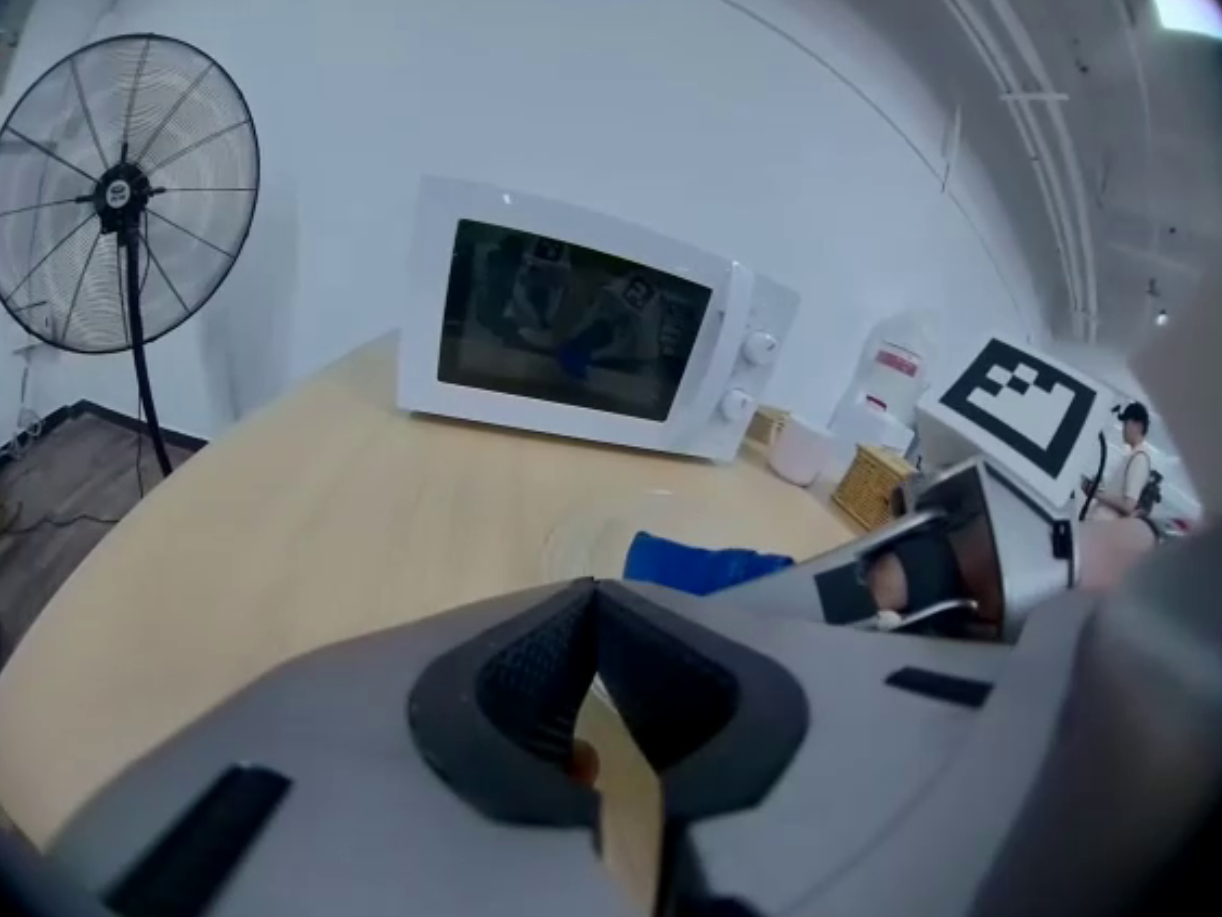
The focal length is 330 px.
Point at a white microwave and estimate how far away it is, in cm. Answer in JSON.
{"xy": [553, 317], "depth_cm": 32.5}
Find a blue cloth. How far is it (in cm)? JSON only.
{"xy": [696, 571], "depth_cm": 14.0}
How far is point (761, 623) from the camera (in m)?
0.073
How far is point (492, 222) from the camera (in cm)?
27.1
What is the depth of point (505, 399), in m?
0.352
